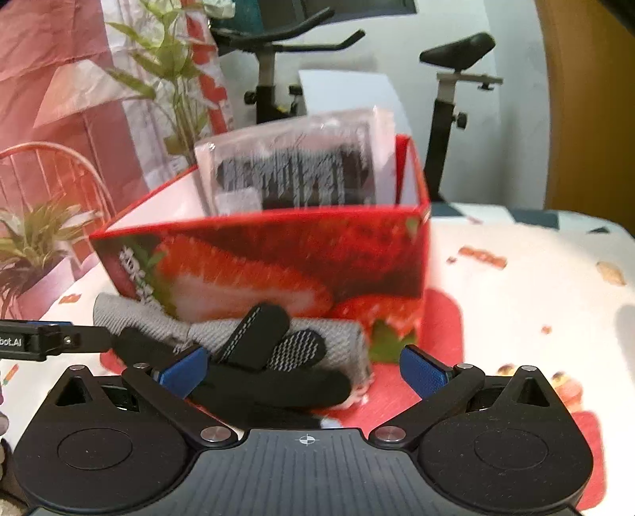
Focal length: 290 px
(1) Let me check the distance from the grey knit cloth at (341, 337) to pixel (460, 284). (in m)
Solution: 0.166 m
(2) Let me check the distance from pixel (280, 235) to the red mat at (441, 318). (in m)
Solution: 0.166 m
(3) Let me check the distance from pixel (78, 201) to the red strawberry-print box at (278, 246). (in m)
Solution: 0.526 m
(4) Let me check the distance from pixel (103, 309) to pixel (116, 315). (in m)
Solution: 0.029 m
